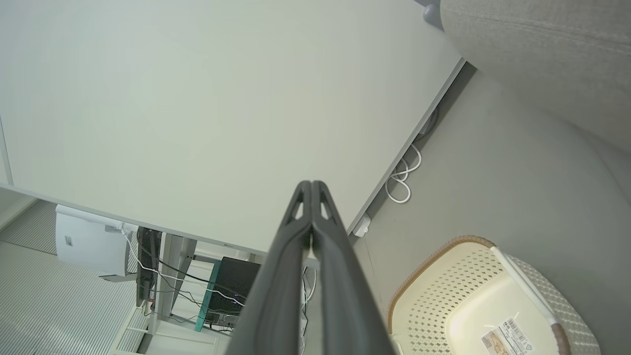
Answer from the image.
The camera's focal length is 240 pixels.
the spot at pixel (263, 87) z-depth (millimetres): 651
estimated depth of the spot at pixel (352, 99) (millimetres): 687
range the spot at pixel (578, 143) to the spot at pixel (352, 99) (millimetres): 488
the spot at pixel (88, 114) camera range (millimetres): 650
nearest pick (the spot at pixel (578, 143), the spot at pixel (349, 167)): spot at pixel (578, 143)
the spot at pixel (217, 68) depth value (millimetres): 618
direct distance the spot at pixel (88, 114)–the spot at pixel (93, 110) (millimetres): 22
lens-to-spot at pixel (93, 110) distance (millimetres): 646
